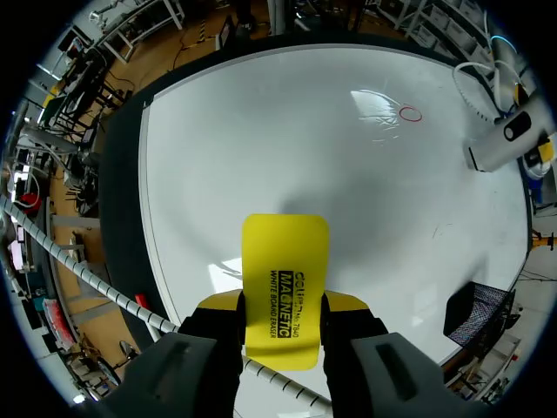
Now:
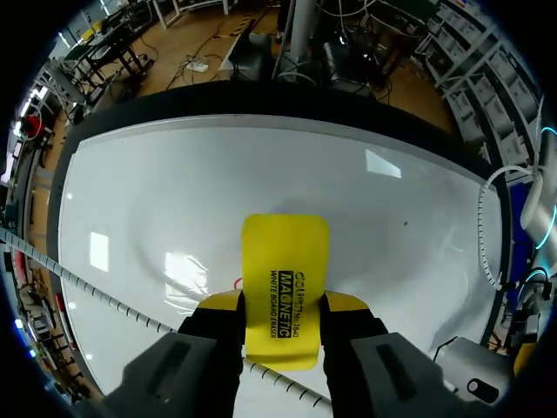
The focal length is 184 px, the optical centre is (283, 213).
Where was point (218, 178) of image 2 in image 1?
[357, 67]
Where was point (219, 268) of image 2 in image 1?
[388, 107]
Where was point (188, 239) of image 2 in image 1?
[362, 95]
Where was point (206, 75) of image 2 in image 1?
hidden
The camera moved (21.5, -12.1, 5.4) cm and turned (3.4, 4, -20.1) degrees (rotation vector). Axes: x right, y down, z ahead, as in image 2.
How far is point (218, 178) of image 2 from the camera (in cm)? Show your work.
In image 1: (357, 67)
Lens distortion: too large to triangulate
Estimated depth ≈ 15.4 cm
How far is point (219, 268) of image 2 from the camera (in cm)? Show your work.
In image 1: (388, 107)
Lens distortion: too large to triangulate
Estimated depth ≈ 14.4 cm
